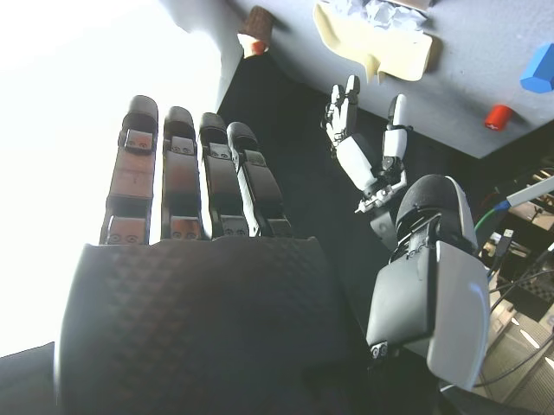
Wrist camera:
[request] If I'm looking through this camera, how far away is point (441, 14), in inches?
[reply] From the viewpoint of this photo, point (441, 14) is 11.6 inches away.
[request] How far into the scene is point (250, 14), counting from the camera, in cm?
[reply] From where the picture was taken, point (250, 14) is about 49.0 centimetres away.
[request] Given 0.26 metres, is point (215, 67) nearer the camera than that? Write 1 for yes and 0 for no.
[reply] 0
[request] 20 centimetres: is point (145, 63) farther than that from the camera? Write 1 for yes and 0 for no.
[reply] 1
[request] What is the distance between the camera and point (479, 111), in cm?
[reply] The depth of point (479, 111) is 45.6 centimetres.
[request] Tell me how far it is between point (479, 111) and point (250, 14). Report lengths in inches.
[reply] The distance from point (479, 111) to point (250, 14) is 17.4 inches.
